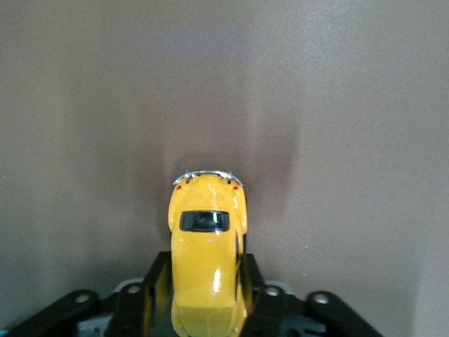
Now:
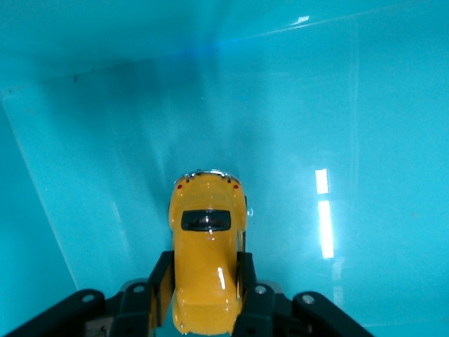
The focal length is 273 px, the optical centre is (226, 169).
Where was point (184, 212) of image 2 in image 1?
moved
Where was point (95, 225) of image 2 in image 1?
out of view
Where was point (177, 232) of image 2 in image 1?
moved
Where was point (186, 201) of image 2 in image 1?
moved
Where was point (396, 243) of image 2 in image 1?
out of view
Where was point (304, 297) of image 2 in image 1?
on the gripper
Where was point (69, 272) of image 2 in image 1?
out of view
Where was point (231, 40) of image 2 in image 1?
out of view
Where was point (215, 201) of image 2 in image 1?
moved
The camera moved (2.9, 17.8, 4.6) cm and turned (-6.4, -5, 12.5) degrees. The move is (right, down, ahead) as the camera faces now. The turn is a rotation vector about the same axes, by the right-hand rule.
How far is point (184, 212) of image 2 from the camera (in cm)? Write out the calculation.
Match in image 1: it moved, so can't triangulate
Estimated depth ~ 14.4 cm
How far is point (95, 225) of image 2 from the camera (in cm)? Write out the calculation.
Match in image 1: out of view, so can't triangulate
Estimated depth ~ 20.1 cm
